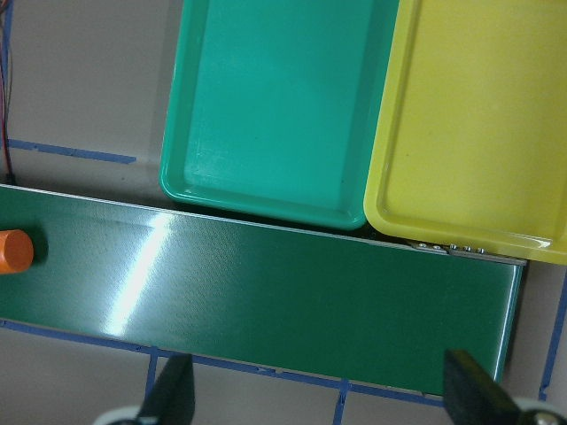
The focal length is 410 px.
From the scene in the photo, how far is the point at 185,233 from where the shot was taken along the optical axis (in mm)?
439

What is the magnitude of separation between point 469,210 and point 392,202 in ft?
0.29

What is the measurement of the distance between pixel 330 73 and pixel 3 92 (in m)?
0.41

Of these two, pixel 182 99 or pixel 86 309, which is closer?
pixel 86 309

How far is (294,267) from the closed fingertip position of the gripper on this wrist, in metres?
0.27

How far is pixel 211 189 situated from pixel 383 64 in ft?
0.81

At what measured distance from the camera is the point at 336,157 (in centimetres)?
49.2

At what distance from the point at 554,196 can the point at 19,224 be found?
1.988 feet

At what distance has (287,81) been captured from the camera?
49.0 cm

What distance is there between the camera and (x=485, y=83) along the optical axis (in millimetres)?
473

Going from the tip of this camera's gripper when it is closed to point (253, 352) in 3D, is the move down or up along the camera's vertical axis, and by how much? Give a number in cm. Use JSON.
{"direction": "down", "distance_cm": 9.4}

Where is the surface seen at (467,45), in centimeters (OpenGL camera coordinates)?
(20.8, 19.1, -47.1)

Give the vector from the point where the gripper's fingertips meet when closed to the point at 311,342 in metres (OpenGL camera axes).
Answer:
(0.016, -0.080, -0.278)

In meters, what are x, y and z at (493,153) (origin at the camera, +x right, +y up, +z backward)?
(0.242, 0.068, -0.478)

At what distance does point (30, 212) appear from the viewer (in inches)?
17.67

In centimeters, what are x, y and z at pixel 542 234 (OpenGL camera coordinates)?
(30.1, -2.5, -48.1)

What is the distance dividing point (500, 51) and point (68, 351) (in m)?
0.65

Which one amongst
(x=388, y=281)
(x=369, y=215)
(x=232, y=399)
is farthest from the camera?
(x=232, y=399)

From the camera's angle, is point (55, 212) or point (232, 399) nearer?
point (55, 212)

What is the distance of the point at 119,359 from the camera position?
1.742ft

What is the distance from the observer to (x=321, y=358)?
1.440 ft

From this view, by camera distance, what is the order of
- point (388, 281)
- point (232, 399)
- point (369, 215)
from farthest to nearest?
point (232, 399)
point (369, 215)
point (388, 281)

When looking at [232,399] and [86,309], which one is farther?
[232,399]

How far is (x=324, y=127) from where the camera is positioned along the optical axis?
49.1cm

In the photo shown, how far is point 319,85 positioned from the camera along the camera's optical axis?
19.20 inches

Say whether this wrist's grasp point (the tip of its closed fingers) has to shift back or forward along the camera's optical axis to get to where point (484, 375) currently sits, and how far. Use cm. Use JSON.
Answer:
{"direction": "back", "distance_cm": 3.6}

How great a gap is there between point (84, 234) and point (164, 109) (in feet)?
0.58
